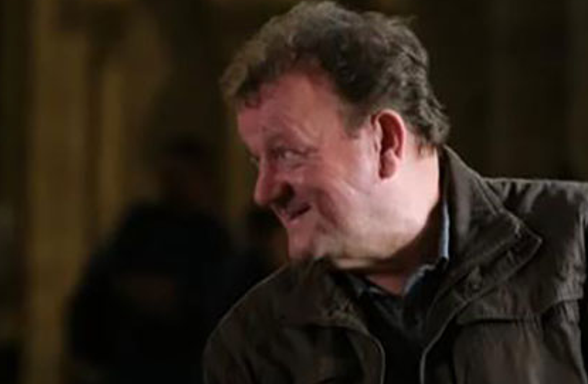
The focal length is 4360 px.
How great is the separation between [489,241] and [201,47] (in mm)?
26157

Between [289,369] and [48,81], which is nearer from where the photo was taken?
[289,369]

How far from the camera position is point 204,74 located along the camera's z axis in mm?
31765

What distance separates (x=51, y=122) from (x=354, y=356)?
24081 mm

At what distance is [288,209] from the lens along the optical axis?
19.1 ft

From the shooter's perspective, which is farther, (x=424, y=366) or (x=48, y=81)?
(x=48, y=81)

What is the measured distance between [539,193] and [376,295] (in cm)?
28

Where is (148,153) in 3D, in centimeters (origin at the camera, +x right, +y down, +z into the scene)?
(-105, -27, 3131)

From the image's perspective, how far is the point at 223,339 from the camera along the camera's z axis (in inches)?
232

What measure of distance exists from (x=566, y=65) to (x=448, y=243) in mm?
14048

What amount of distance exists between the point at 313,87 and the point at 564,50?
14305 millimetres

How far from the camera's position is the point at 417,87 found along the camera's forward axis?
5867 mm

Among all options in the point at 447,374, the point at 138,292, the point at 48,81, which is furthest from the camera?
the point at 48,81

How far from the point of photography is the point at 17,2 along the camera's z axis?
30.0 meters

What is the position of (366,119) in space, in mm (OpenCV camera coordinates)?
(96, -96, 5801)

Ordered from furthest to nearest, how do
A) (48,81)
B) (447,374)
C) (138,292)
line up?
(48,81)
(138,292)
(447,374)

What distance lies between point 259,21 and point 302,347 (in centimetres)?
2384

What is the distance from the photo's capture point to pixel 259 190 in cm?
577

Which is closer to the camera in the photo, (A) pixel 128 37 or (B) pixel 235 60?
(B) pixel 235 60

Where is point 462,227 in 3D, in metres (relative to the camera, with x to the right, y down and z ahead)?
(0.23, 0.05, 5.85)

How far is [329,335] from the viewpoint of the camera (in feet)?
19.0

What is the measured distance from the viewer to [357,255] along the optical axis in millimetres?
5820

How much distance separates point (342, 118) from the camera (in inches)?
228
